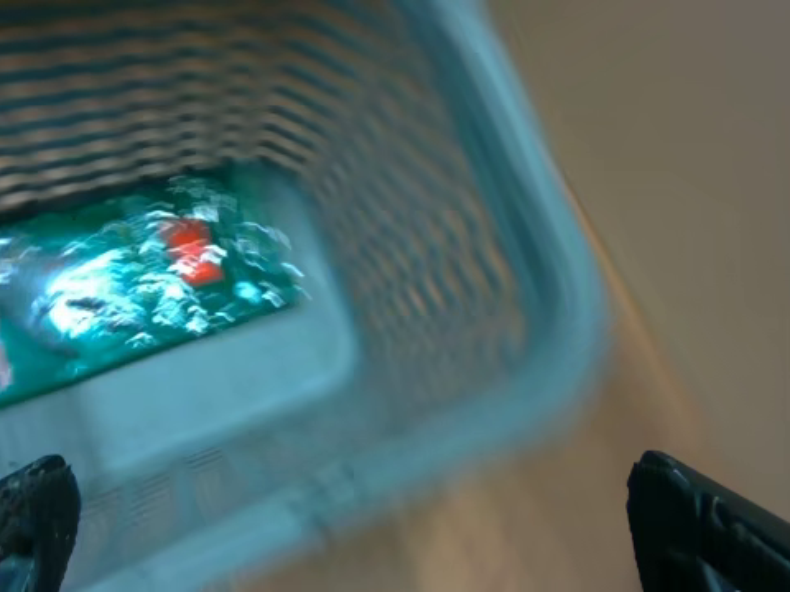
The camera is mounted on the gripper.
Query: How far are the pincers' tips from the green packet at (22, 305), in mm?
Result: 403
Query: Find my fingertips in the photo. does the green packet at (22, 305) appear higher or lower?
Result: higher
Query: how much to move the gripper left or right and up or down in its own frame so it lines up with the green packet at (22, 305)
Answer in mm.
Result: left: 255, down: 112
